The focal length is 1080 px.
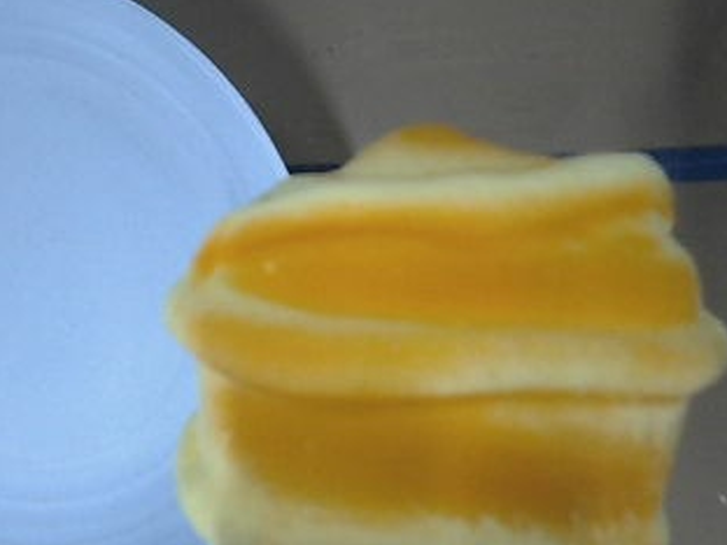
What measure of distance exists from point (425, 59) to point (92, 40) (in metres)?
0.10

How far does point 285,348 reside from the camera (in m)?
0.11

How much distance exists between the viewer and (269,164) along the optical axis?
0.30m

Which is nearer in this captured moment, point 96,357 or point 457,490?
point 457,490

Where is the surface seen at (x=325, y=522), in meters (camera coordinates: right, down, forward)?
(-0.004, 0.026, 0.112)

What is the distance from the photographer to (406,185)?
118 mm

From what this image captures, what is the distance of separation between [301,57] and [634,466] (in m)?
0.23

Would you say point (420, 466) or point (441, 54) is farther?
point (441, 54)

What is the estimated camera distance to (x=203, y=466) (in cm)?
12.0

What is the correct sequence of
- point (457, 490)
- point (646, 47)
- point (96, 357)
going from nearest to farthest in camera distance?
point (457, 490) < point (646, 47) < point (96, 357)

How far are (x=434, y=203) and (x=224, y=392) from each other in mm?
30

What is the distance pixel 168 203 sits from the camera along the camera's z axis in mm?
329

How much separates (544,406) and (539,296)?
0.038ft

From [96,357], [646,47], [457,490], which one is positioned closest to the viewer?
[457,490]

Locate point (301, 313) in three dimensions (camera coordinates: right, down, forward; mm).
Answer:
(-7, 4, 114)

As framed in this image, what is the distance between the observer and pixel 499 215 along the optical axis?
116mm

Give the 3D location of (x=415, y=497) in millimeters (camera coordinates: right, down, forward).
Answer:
(5, 23, 112)

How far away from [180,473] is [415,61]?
213 mm

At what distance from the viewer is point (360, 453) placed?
0.11m

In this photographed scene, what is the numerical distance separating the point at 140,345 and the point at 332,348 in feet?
0.78

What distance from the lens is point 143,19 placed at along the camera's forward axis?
0.30 m

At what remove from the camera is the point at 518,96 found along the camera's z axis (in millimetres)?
316

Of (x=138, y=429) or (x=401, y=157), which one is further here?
(x=138, y=429)
